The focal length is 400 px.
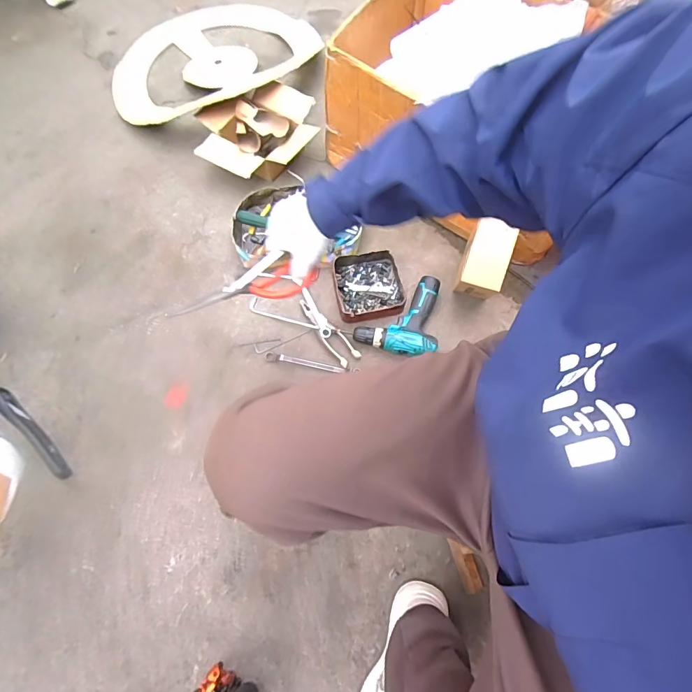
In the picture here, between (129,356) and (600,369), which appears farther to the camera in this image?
(129,356)

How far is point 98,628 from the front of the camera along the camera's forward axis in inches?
28.75

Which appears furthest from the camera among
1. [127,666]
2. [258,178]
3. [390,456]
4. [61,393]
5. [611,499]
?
[258,178]

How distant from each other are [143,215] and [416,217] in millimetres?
879

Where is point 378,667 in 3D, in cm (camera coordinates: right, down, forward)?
(5.7, 56.6, 70.0)

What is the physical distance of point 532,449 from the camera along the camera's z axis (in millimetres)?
230

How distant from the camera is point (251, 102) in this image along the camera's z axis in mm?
1089

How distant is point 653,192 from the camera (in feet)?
0.600

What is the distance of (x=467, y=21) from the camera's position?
834 mm

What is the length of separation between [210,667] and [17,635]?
1.189ft

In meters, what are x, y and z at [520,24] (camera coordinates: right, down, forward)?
(0.351, -0.647, 0.800)

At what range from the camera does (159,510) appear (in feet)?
2.614

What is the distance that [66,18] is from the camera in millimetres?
1413

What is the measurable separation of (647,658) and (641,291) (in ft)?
0.558

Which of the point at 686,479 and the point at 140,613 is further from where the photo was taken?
the point at 140,613

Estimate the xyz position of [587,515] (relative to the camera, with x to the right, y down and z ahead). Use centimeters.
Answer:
(12.4, 8.7, 20.4)

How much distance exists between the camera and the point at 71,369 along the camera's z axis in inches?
35.68

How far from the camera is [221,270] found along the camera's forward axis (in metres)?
0.994

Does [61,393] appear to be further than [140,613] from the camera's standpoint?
Yes

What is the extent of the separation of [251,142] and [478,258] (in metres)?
0.673

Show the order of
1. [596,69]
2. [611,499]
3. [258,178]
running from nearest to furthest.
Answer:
[611,499] < [596,69] < [258,178]

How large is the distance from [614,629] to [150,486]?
2.719 feet

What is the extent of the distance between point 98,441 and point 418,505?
74.6 cm
